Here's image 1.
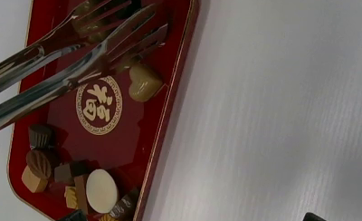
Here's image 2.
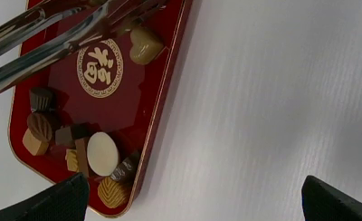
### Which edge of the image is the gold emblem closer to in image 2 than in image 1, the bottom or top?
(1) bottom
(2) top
2

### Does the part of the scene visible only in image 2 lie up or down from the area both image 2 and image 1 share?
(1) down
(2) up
1

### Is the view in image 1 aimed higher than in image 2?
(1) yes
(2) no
1

